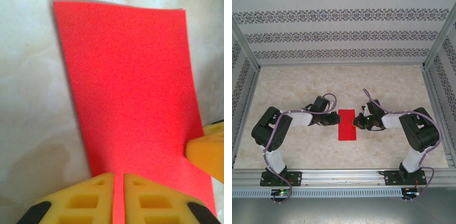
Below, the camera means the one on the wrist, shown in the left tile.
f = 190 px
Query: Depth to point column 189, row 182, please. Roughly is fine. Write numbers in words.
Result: six inches
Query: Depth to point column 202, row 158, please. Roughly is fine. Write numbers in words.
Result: five inches
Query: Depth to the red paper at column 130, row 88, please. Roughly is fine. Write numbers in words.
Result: four inches
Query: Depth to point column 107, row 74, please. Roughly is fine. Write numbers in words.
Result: four inches
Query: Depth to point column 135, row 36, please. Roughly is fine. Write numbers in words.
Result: four inches
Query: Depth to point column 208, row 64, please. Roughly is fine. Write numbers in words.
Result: six inches
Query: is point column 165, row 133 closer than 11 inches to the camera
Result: yes
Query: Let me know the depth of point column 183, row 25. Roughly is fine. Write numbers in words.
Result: five inches
